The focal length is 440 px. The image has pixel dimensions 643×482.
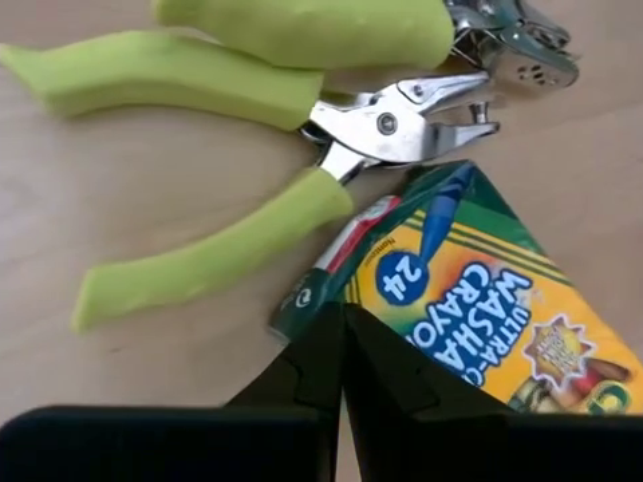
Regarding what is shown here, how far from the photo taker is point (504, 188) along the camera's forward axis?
15.2 centimetres

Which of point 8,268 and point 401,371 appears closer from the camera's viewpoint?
point 401,371

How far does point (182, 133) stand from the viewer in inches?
4.49

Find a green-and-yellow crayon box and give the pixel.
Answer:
(494, 322)

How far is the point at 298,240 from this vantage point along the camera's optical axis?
0.126m

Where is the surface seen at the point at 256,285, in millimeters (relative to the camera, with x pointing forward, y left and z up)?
(122, 19, -13)

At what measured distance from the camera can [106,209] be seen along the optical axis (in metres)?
0.108

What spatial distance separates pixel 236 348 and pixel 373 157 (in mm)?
66

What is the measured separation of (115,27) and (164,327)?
79 millimetres

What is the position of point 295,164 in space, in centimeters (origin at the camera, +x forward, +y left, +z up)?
(12.5, 0.8, 2.2)

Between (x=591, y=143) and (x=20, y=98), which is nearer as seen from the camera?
(x=20, y=98)

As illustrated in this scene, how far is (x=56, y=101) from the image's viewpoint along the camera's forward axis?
97mm

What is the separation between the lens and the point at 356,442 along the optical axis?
86 mm

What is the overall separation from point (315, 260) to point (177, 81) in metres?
0.060

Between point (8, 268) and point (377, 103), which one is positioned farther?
point (377, 103)

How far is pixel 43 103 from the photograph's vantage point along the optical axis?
0.099 metres

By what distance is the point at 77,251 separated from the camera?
0.106 meters

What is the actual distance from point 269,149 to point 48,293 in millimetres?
69
